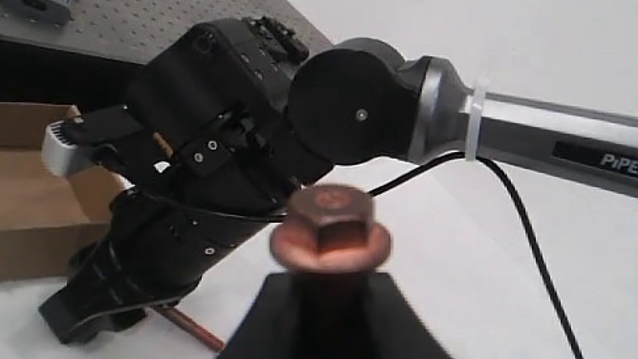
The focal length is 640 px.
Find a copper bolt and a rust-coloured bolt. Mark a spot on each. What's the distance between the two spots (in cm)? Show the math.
Copper bolt: at (176, 316), depth ≈ 47.7 cm
Rust-coloured bolt: at (329, 233), depth ≈ 9.8 cm
Offset across the image ≈ 15.6 cm
Depth offset = 47.7 - 9.8 = 37.9 cm
Distance = √(offset across the image² + depth offset²) = √(15.6² + 37.9²) = 41.0 cm
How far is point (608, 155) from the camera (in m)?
0.313
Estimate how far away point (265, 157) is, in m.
0.351
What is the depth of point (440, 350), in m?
0.089
